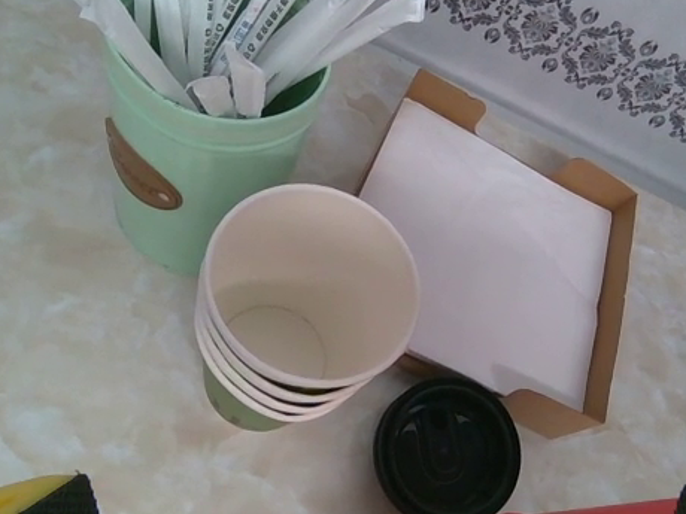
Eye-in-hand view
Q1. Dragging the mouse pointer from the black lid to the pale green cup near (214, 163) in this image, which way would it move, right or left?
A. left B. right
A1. A.

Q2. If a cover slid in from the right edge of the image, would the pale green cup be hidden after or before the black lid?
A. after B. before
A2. A.

